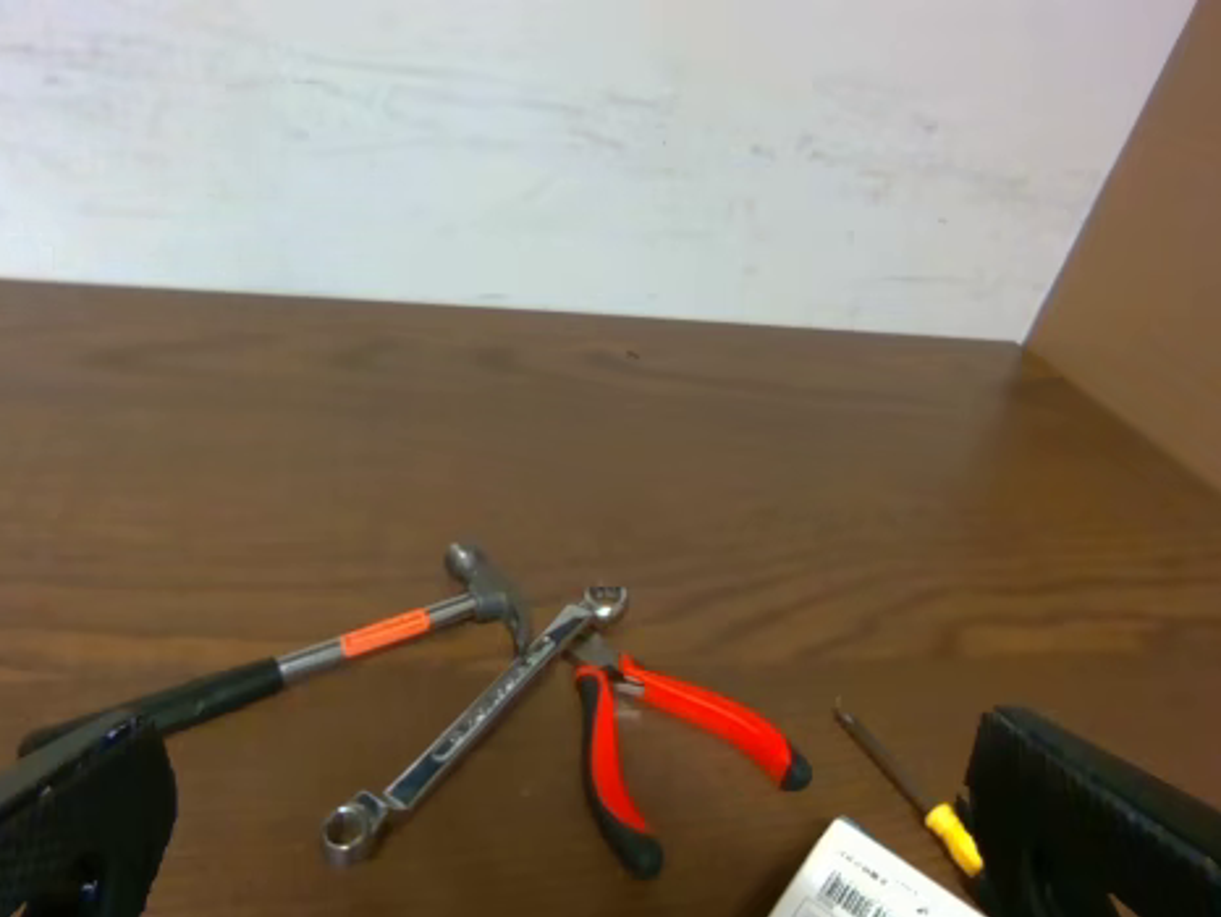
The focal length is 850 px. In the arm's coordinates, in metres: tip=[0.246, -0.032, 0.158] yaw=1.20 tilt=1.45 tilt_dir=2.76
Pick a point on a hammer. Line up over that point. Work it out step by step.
Hammer: pixel (313, 653)
Spot straight below the gripper: below the picture
Error right in the picture: about -0.074 m
Error up in the picture: about 0.168 m
Picture right, in the arm's axes = (cos(yaw), sin(yaw)) = (cos(1.20), sin(1.20)) = (0.362, 0.932)
Picture up, in the arm's axes = (-sin(yaw), cos(yaw)) = (-0.932, 0.362)
Move = error right * picture right + error up * picture up = -0.074 * (0.362, 0.932) + 0.168 * (-0.932, 0.362) = (-0.183, -0.008) m
Target = tip + move = (0.246, -0.032) + (-0.183, -0.008) = (0.063, -0.040) m
Distance to move = sqrt((-0.183)^2 + (-0.008)^2) = 0.183 m
Already lined up (within 0.02 m)? 0.183 >= 0.02, so no
